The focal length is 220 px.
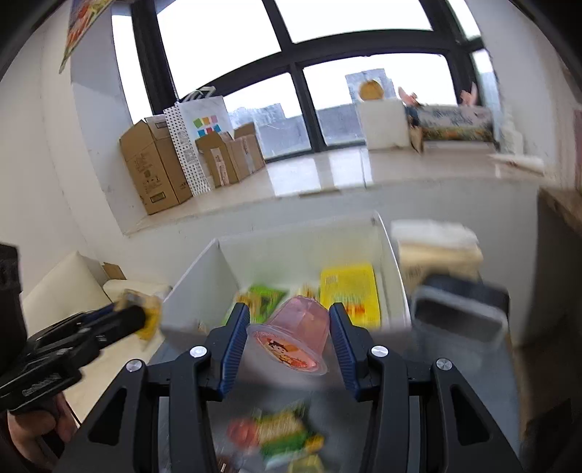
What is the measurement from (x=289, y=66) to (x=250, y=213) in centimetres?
72.0

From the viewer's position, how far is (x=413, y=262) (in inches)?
10.50

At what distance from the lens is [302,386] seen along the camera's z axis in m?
0.24

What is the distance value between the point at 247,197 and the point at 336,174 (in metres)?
0.23

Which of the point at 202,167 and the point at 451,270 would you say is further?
the point at 202,167

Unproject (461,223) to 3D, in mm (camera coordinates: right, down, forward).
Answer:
(374, -60, 368)

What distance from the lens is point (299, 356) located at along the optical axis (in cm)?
10.1

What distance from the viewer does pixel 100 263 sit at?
3.299 ft

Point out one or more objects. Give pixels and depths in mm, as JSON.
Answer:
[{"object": "pink jelly cup", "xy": [291, 338], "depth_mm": 94}]

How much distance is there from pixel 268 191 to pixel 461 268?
1.467ft

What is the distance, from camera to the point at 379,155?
1.957ft

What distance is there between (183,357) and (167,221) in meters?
0.67

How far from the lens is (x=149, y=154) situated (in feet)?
2.24

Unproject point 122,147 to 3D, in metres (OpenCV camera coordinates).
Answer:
(-0.695, -0.444, 0.682)

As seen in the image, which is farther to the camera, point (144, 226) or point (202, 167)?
point (202, 167)

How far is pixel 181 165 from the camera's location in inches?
30.55

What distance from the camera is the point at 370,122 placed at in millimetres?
622

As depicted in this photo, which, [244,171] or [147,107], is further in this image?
[147,107]
